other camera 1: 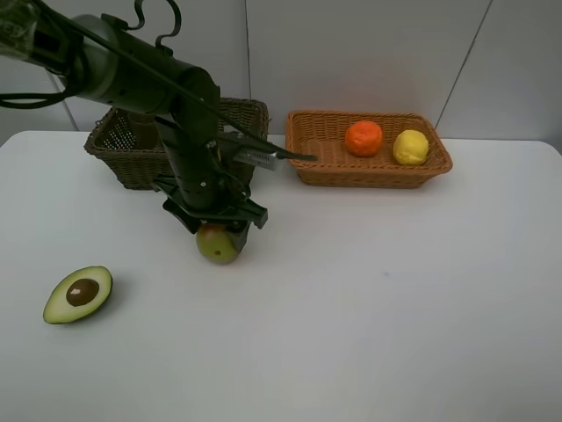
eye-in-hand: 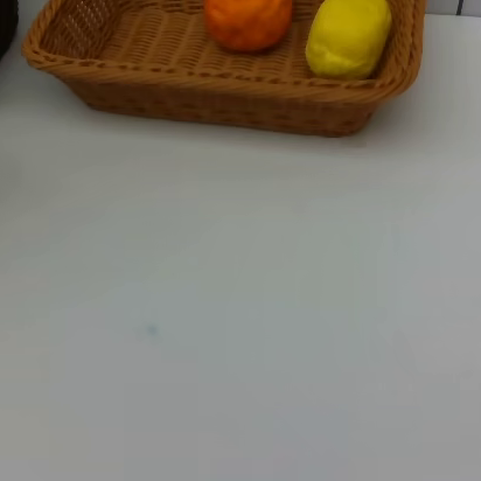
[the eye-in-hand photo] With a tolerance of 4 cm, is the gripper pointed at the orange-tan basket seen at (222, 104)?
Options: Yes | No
No
